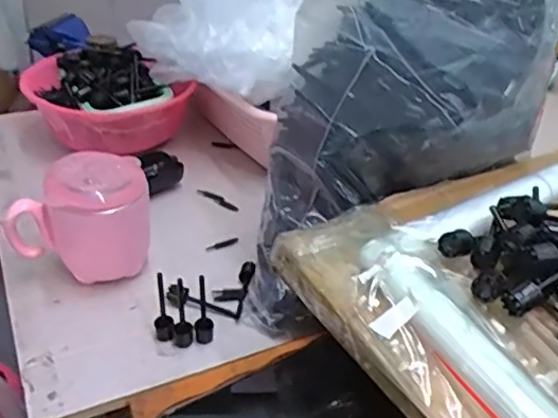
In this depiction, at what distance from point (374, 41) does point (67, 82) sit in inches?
16.75

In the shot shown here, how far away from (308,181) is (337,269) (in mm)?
126

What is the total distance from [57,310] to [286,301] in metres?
0.189

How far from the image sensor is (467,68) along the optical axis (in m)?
0.410

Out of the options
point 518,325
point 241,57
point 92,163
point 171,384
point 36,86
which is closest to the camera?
point 518,325

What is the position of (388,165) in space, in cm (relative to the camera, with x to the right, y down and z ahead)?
(7.5, -3.0, 42.8)

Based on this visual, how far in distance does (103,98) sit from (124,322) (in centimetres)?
28.1

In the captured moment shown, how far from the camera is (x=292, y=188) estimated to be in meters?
0.478

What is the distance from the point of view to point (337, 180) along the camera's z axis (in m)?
0.443

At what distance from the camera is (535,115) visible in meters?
0.447

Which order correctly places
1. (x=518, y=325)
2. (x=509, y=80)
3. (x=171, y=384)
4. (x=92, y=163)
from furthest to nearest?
(x=92, y=163), (x=171, y=384), (x=509, y=80), (x=518, y=325)

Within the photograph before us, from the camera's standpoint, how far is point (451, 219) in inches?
14.60

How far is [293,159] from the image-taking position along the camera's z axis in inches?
18.78

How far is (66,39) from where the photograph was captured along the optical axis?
0.840m

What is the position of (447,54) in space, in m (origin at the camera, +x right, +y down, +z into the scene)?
(0.110, -0.101, 0.404)

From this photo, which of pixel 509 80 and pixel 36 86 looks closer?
pixel 509 80

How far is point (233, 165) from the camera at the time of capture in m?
0.718

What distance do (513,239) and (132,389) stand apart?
0.936 ft

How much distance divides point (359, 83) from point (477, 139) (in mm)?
88

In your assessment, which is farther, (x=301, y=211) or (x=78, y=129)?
(x=78, y=129)

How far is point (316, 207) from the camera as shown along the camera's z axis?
46.3 cm

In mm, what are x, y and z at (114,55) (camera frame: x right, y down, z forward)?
(-185, -173, 713)

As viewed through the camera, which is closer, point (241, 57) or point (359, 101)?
point (359, 101)
